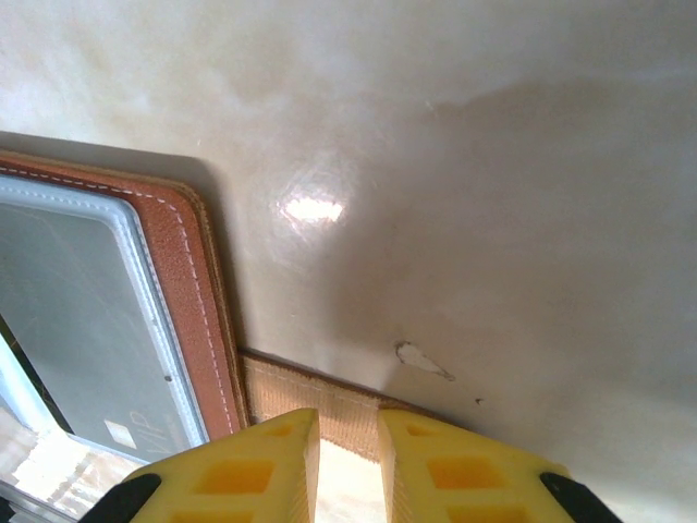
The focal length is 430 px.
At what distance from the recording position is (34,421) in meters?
0.136

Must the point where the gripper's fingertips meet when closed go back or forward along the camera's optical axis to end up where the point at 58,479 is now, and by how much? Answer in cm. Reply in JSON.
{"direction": "forward", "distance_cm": 12.2}

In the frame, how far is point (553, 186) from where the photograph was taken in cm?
5.5

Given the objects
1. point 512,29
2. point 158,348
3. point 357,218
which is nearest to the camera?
point 512,29

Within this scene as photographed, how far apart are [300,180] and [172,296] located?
0.037 m

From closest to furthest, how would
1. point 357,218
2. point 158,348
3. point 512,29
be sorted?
point 512,29
point 357,218
point 158,348

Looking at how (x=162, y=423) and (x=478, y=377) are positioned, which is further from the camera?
(x=162, y=423)

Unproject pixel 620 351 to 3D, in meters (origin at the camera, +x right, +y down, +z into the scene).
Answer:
(0.041, 0.013, 0.064)

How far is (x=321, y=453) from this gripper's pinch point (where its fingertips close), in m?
0.022

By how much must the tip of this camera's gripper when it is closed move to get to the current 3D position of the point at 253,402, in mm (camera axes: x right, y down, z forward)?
(-24, -2, 10)

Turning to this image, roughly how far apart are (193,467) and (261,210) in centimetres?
4.2

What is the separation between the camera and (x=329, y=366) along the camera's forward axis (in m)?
0.090

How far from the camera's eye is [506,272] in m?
0.064

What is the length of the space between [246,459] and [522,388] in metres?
0.048

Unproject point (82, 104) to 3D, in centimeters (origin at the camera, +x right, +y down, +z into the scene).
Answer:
(-4.7, -2.9, 7.6)

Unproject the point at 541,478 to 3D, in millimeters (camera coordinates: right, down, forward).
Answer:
(28, 31, 62)

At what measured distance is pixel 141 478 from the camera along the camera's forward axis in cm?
6.2

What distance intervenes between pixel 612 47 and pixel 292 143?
4.2cm

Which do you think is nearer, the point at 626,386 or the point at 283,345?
the point at 626,386

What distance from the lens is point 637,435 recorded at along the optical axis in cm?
7.1

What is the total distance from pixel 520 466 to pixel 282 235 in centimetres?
5.3

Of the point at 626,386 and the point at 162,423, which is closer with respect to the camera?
the point at 626,386

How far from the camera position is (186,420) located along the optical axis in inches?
4.12

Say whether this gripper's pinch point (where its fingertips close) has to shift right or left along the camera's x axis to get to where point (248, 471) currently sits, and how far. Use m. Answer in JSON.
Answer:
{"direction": "left", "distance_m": 0.017}

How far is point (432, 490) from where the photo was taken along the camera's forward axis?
0.195 feet

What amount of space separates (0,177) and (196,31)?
0.050 m

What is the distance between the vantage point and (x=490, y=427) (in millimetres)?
83
